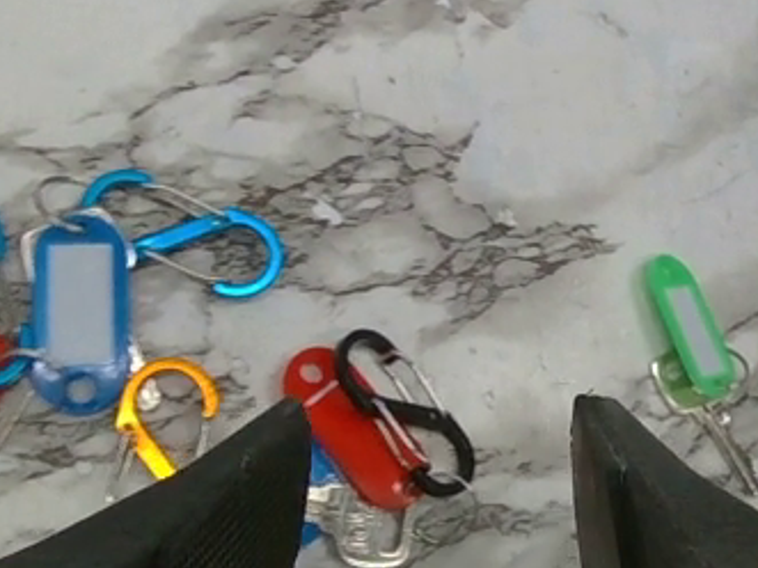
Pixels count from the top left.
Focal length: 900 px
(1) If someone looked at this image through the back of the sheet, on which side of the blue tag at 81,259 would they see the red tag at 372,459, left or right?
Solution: left
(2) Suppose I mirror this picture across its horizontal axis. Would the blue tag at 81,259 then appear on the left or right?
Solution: left
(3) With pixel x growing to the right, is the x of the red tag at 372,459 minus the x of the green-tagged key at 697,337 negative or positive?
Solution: negative
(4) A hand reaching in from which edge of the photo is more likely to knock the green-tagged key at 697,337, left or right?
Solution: right
